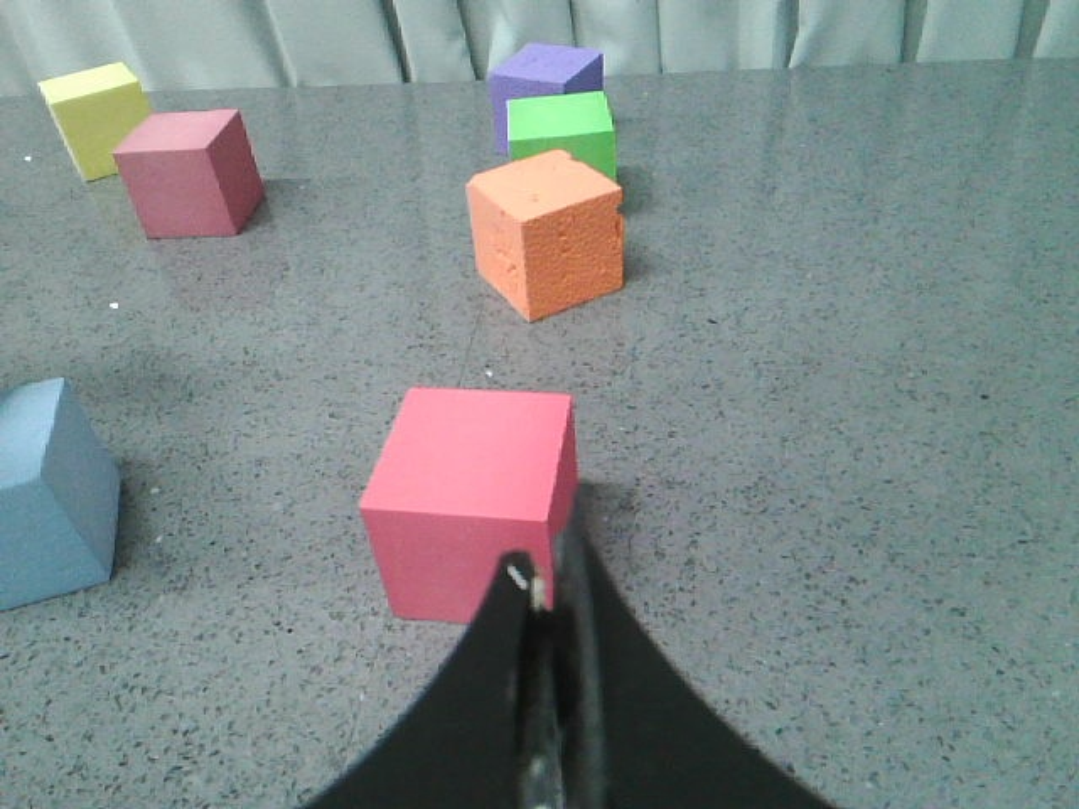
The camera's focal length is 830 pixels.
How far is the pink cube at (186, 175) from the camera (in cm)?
51.9
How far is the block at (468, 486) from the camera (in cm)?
29.5
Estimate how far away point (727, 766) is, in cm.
6.6
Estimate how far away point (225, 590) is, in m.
0.320
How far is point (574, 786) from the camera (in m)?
0.083
